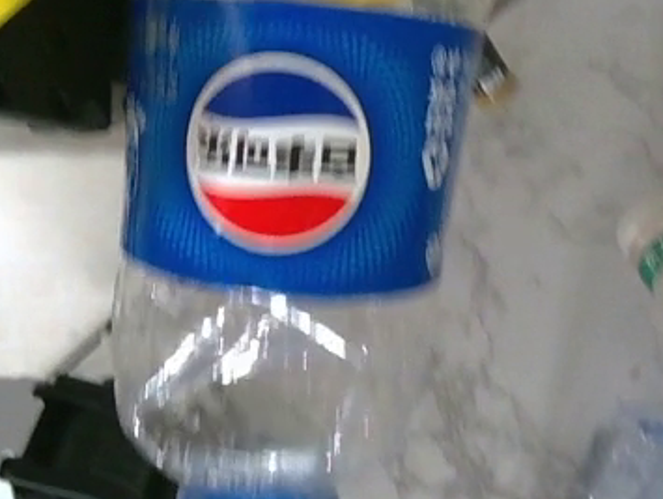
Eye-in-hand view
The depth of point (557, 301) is 44.4 cm.
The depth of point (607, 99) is 52.7 cm.
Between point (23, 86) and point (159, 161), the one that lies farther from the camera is point (23, 86).
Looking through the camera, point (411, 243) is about 10.8 cm away.
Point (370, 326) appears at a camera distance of 10.9 cm.
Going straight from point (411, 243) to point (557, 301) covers 36.0 cm.
